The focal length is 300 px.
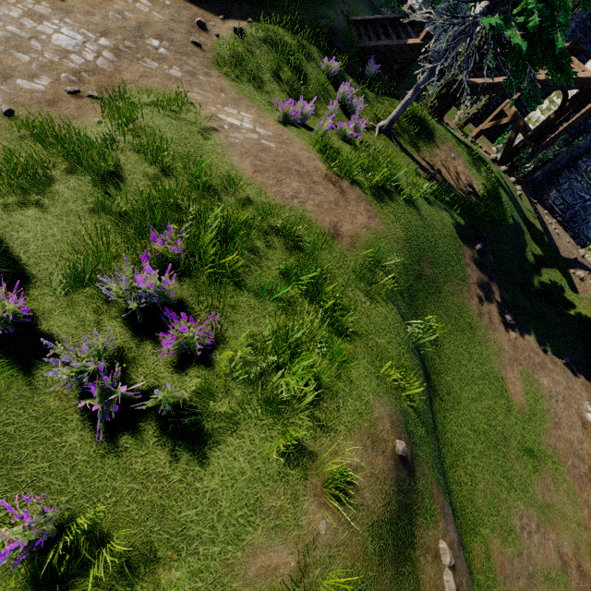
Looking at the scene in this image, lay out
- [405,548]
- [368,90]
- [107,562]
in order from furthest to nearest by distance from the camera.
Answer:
[368,90] → [405,548] → [107,562]

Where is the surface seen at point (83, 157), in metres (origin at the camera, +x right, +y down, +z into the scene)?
(-3.34, -2.18, 4.66)

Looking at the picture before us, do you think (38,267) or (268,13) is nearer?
(38,267)

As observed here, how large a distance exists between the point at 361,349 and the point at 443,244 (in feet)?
17.9

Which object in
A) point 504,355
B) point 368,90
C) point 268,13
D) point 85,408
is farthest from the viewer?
point 368,90

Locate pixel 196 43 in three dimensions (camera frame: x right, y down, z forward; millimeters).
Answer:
(-2777, -7039, 8266)

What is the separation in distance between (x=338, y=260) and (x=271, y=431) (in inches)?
134

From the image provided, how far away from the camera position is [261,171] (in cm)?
597

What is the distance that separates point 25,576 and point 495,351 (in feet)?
32.1

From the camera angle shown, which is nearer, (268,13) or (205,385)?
(205,385)

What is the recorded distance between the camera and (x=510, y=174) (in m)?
14.5

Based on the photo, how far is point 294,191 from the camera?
237 inches

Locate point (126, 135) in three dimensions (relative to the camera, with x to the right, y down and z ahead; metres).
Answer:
(-3.06, -2.90, 5.34)

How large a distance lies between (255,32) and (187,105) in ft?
15.3

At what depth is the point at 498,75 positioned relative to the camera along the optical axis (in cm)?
1331

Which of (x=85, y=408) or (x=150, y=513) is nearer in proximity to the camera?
(x=150, y=513)

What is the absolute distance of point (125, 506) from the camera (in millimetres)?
2828

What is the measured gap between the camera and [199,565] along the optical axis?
8.75 ft

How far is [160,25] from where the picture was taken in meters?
7.88

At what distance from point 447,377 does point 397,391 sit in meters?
3.01

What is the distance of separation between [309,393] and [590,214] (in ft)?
65.2

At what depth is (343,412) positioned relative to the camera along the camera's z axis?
142 inches

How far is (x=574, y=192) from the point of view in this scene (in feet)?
50.3
